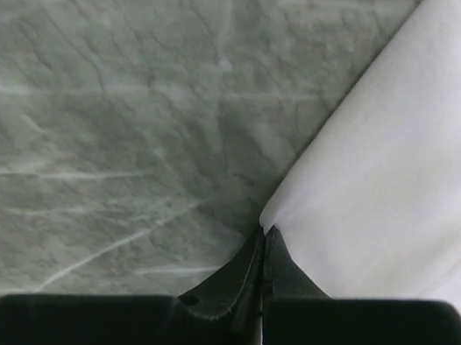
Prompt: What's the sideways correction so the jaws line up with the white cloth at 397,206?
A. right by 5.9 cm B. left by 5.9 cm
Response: A.

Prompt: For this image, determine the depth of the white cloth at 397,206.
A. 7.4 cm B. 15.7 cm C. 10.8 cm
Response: B.

